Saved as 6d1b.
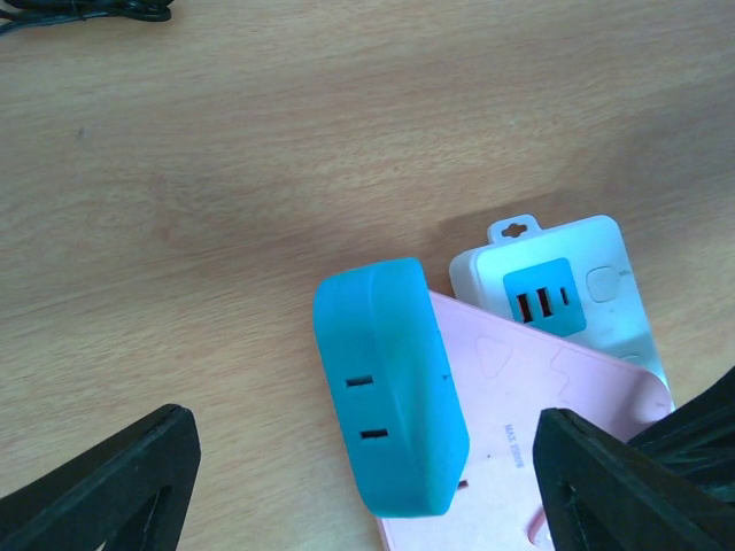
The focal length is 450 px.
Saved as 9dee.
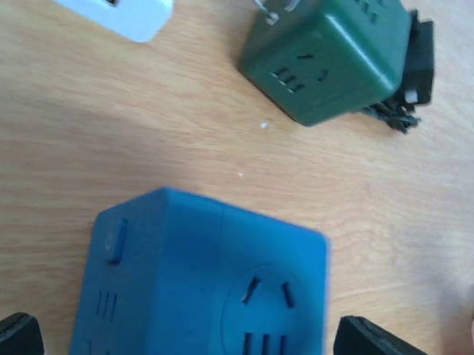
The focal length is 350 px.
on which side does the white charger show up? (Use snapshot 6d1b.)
Right.
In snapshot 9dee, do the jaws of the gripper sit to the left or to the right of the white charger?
Right.
